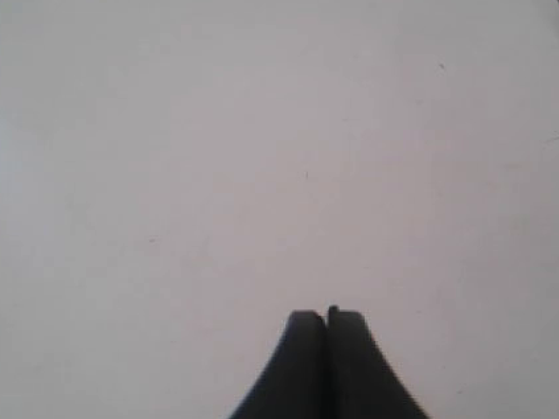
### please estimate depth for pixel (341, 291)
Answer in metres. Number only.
0.289

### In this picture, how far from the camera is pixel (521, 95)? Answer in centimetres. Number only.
36.3

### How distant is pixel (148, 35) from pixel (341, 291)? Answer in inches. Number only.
11.3

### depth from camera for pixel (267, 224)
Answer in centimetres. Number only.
32.6

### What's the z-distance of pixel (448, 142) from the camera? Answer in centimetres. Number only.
34.6

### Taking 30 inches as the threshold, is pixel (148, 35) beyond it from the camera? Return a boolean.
false

